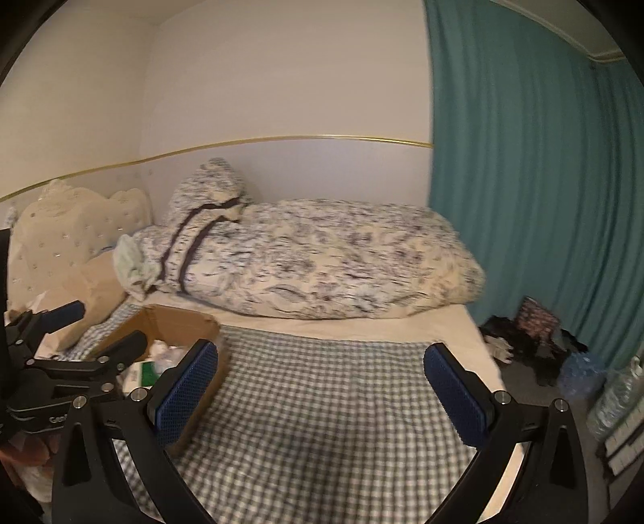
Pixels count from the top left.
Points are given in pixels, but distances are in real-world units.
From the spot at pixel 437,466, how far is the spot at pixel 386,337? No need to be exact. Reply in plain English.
Measured point to point, the spot at pixel 437,466 and the spot at pixel 386,337 are 38 cm apart.
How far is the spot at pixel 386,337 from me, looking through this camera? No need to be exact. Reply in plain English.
In this image, the depth of the spot at pixel 386,337 is roughly 63 cm.
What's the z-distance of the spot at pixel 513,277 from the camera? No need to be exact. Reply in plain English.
The camera sees the spot at pixel 513,277 at a depth of 133 cm.
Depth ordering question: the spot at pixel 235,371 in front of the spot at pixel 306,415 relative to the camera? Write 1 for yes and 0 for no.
0
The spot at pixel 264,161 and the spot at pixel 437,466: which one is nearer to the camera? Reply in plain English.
When the spot at pixel 264,161 and the spot at pixel 437,466 are compared by distance to the camera, the closer is the spot at pixel 437,466.
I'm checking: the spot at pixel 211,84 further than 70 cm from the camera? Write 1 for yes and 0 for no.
1
